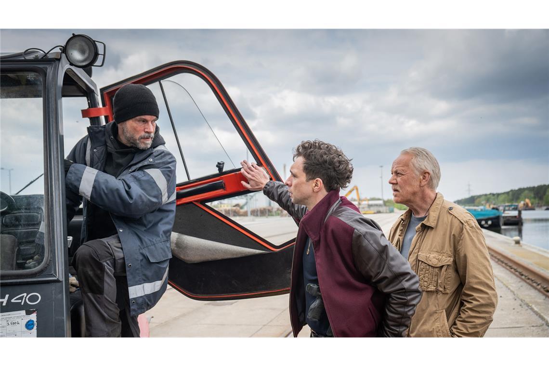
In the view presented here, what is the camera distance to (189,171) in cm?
288

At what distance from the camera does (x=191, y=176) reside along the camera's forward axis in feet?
9.43

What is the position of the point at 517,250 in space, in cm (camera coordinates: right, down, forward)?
(569, 158, 1022)

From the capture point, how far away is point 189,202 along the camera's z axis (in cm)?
286

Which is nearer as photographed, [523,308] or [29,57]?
[29,57]

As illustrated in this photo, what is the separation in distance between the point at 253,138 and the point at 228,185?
0.34 m

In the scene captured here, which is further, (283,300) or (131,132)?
(283,300)

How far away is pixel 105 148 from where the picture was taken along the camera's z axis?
2.16 meters

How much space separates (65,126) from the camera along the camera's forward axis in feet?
8.03

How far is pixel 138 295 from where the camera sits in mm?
2023

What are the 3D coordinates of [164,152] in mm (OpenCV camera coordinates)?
(-540, -151, 2154)

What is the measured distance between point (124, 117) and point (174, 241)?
1.01 meters

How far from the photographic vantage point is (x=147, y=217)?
2.11 m

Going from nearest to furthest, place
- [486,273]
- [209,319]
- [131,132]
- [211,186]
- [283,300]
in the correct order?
[486,273] < [131,132] < [211,186] < [209,319] < [283,300]

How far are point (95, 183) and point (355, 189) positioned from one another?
2015 millimetres

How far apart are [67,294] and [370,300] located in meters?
1.28

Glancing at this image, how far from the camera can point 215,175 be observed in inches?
111

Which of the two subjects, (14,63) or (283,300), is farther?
(283,300)

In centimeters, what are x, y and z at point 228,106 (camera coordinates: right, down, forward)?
(-29, -48, 277)

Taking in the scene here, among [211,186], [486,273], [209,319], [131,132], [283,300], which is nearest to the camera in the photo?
[486,273]

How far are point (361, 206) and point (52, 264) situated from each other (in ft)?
9.16

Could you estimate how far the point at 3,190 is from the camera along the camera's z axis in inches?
81.3

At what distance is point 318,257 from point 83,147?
1322mm
